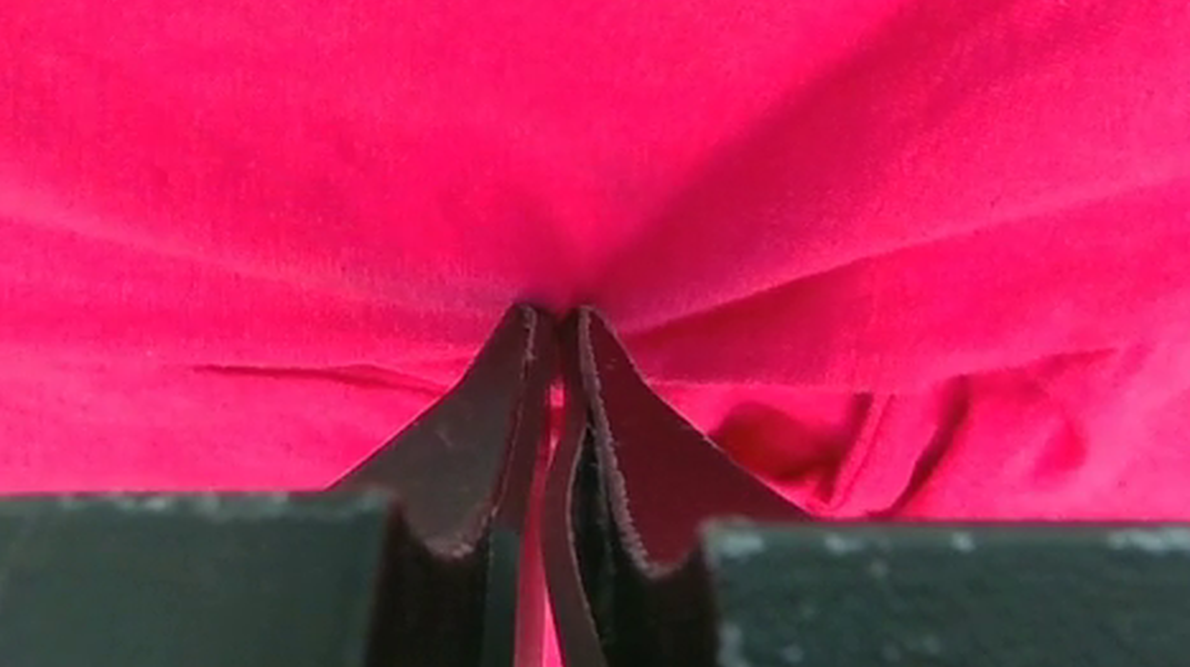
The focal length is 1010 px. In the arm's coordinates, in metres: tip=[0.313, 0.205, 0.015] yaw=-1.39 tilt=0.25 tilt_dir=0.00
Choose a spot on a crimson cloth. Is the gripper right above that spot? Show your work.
Crimson cloth: at (882, 39)
Where the gripper would land: (555, 306)
Offset right in the image ≈ 0.042 m
Offset up in the image ≈ 0.044 m
Image right, in the arm's axes = (cos(yaw), sin(yaw)) = (cos(-1.39), sin(-1.39)) = (0.180, -0.984)
Image up, in the arm's axes = (-sin(yaw), cos(yaw)) = (0.984, 0.180)
Move = offset right × image right + offset up × image up = 0.042 × (0.180, -0.984) + 0.044 × (0.984, 0.180) = (0.051, -0.033) m
Target = tip + move = (0.313, 0.205) + (0.051, -0.033) = (0.364, 0.172) m
Distance to move = √(0.051² + (-0.033)²) = 0.061 m
Lined up (within 0.02 m)? 0.061 ≥ 0.02, so no
